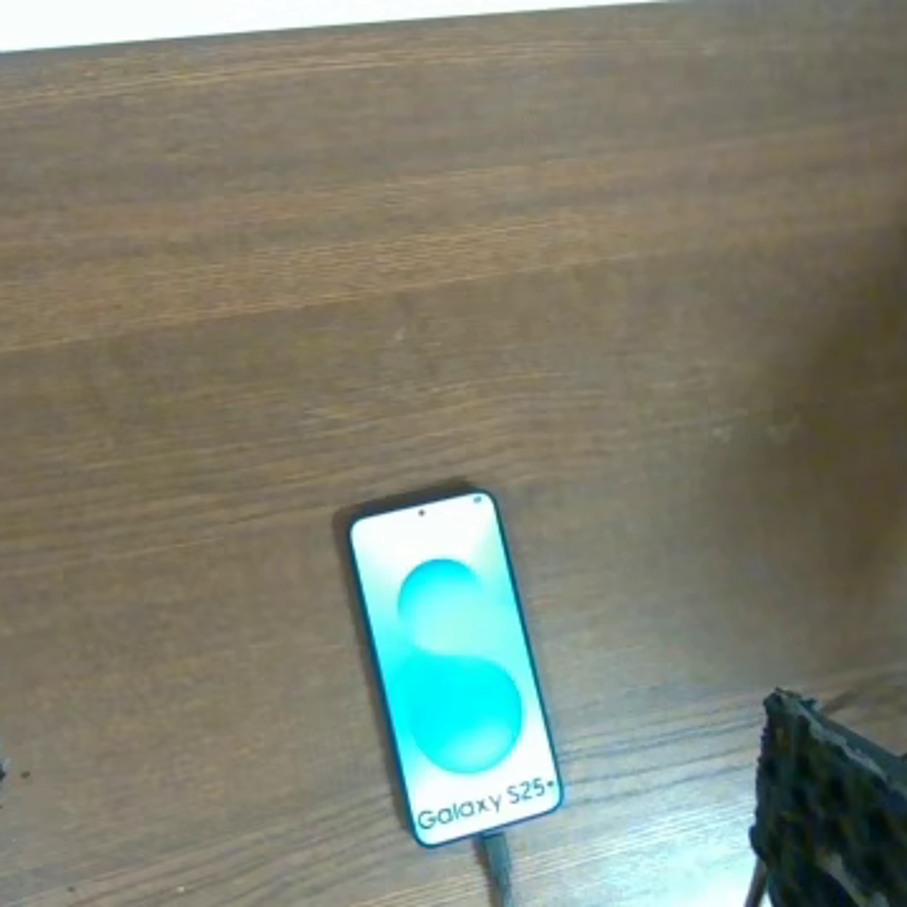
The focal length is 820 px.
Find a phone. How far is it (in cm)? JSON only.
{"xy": [439, 593], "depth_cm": 39.2}
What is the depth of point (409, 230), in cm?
42.1
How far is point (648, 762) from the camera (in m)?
0.409
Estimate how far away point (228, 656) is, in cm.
38.0
